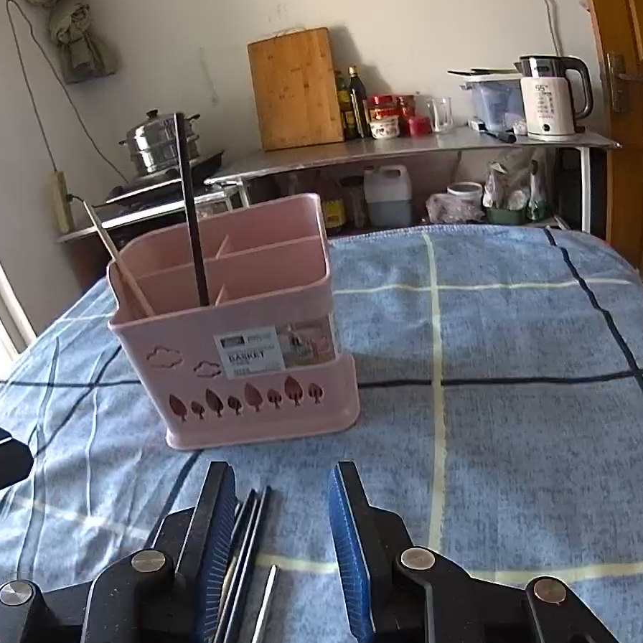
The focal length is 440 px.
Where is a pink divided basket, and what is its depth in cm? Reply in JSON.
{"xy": [246, 367], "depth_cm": 28.0}
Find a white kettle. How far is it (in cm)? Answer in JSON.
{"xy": [550, 99], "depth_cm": 81.5}
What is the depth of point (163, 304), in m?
0.304
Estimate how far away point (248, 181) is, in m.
1.231
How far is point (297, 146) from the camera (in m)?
1.448
